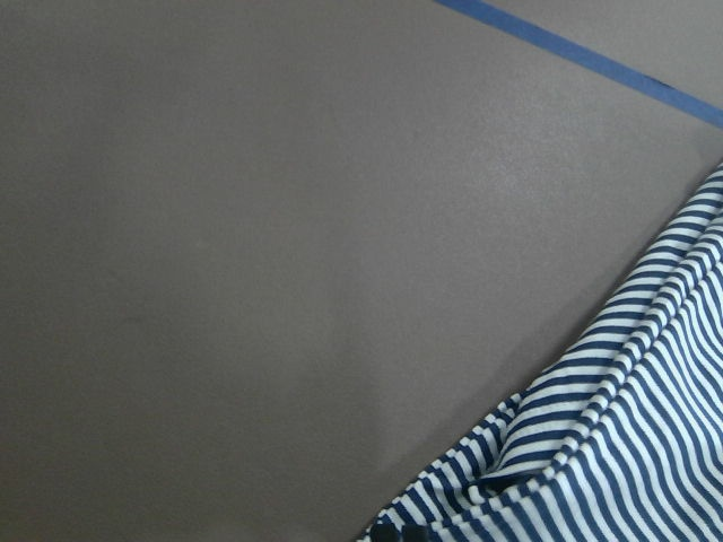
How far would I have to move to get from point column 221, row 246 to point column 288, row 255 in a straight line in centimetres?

about 2.6 centimetres

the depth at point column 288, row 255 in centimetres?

about 20.7 centimetres

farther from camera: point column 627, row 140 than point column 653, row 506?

yep

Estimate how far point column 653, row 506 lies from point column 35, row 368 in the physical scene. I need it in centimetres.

about 22.6 centimetres

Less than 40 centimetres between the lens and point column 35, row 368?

yep

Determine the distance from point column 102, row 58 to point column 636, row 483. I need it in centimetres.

about 26.5 centimetres

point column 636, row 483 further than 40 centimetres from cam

nope

